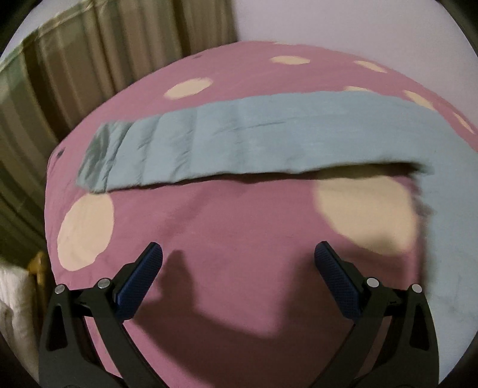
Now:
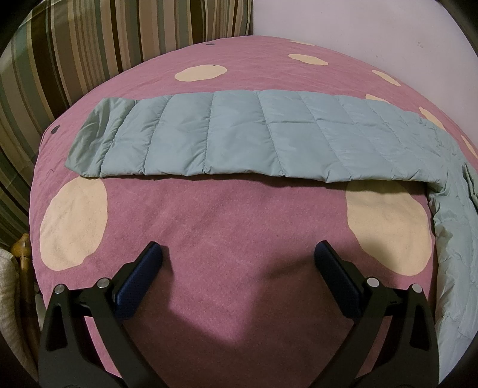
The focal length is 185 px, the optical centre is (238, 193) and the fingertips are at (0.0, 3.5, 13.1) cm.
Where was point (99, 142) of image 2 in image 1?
[103, 162]
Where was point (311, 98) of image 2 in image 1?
[283, 99]
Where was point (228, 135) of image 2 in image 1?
[207, 144]
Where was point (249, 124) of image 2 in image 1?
[225, 132]
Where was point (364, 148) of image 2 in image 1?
[332, 138]
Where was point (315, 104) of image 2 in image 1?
[286, 104]
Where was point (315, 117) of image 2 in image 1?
[287, 116]
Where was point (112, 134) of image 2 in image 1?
[113, 154]
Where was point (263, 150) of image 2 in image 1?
[234, 153]
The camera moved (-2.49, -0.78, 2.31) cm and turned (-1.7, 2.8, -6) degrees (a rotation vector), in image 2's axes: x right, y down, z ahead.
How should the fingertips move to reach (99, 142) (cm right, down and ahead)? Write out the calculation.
In image 1: (103, 162)
Lens distortion: too large to triangulate
Estimated depth ≈ 15.2 cm
Right of the camera ≈ -15.0 cm
Down from the camera ≈ -5.5 cm
From the fingertips = (right, down, depth) - fingertips = (-15.0, -5.5, 15.2) - (0.0, 3.5, 13.1) = (-15.0, -9.0, 2.1) cm
If I closed now, would that point be between the fingertips? no
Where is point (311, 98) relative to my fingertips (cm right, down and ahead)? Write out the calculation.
In image 1: (283, 99)
Lens distortion: too large to triangulate
Estimated depth ≈ 19.0 cm
Right of the camera ≈ 8.8 cm
Down from the camera ≈ -11.5 cm
From the fingertips = (right, down, depth) - fingertips = (8.8, -11.5, 19.0) - (0.0, 3.5, 13.1) = (8.8, -15.0, 5.9) cm
If I closed now, would that point be between the fingertips? no
